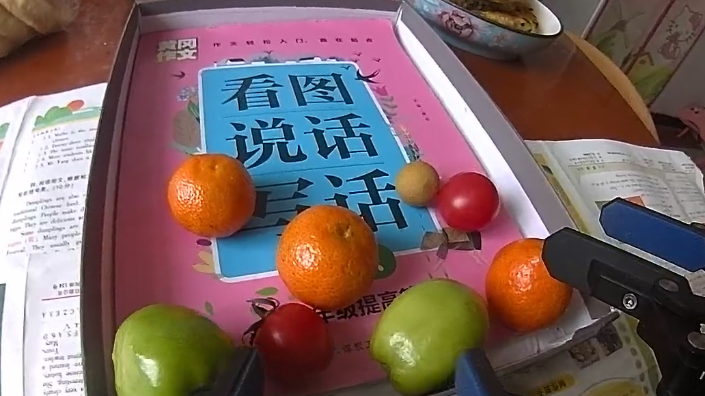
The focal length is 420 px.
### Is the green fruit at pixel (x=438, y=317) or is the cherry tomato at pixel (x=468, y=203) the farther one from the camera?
The cherry tomato, it's more distant.

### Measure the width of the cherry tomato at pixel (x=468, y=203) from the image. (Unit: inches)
1.3 in wide.

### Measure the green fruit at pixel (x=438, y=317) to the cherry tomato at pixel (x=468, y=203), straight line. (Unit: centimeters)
Looks like 7.9 cm.

